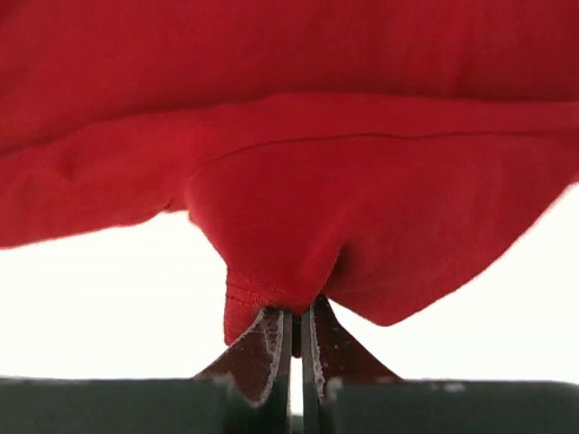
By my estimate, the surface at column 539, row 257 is 30.2 cm from the camera.
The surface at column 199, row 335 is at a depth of 36.7 cm.
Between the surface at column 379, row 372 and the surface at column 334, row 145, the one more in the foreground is the surface at column 379, row 372.
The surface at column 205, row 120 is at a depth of 27.8 cm.
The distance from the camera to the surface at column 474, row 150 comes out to 26.0 cm.
